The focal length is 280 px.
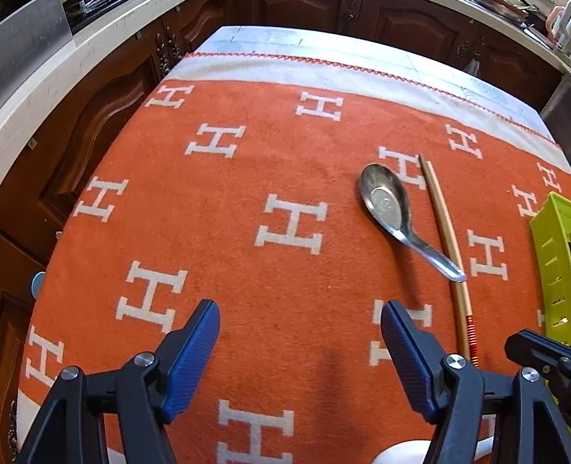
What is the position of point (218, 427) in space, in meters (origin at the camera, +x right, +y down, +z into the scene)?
(-0.042, 0.117, 0.134)

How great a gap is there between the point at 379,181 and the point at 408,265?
0.072m

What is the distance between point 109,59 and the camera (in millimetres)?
261

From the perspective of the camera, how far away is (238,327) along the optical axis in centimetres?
16.6

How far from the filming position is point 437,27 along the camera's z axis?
1.820 feet

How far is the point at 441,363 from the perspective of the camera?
72mm

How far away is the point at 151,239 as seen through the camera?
0.192m

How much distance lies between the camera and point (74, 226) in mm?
194

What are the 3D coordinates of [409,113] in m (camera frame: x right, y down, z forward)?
(0.143, -0.139, 0.280)

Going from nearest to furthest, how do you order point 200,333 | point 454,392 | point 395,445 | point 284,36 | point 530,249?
point 454,392 → point 200,333 → point 395,445 → point 530,249 → point 284,36

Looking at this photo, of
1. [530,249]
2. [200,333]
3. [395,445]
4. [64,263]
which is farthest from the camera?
[530,249]

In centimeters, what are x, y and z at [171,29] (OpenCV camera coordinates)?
(-21.1, -36.7, 37.8)

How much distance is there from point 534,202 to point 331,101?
274mm

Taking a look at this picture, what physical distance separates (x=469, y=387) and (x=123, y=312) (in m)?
0.197

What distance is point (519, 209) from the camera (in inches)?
8.85

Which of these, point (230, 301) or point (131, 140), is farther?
point (131, 140)

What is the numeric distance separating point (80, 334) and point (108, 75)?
0.324m

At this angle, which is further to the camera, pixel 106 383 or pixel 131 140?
pixel 131 140

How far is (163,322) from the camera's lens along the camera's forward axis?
16.4cm

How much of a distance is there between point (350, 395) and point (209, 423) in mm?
88

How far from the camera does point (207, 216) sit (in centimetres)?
20.3

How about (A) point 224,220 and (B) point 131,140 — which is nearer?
(A) point 224,220

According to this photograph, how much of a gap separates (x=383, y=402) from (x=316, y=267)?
4.02 inches
